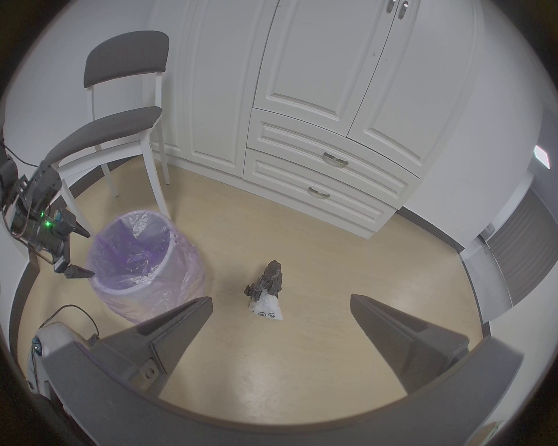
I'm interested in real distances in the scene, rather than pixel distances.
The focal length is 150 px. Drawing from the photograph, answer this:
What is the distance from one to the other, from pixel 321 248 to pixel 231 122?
0.723 metres

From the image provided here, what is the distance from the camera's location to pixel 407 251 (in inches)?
34.02

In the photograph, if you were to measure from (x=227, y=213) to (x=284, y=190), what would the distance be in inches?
12.27

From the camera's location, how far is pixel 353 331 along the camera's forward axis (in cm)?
45.5

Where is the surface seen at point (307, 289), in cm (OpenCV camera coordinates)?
(11.0, 25.1, 54.1)

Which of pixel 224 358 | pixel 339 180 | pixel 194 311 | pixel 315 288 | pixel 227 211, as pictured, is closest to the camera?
pixel 194 311

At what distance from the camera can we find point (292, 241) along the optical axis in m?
0.686

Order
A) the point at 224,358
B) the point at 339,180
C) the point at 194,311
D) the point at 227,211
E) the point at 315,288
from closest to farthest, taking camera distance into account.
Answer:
the point at 194,311 → the point at 224,358 → the point at 315,288 → the point at 339,180 → the point at 227,211

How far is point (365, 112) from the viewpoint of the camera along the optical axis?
42.7cm

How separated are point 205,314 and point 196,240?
22.49 inches

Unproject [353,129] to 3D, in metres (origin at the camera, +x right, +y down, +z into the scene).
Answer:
(0.286, -0.356, 0.483)

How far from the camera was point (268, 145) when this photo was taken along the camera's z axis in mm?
626

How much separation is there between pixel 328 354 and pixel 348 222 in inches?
24.77

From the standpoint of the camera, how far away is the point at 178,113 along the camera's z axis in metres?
0.604

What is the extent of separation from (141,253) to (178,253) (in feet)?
0.574

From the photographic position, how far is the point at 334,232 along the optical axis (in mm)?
797

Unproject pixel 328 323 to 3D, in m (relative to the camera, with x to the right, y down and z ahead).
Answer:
(0.178, 0.357, 0.465)

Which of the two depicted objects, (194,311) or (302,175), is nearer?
(194,311)

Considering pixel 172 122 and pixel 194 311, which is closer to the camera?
pixel 194 311

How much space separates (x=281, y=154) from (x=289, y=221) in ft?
1.075

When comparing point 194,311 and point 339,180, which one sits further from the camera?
point 339,180

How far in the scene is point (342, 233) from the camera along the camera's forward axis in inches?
31.77

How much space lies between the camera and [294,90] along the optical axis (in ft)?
1.471
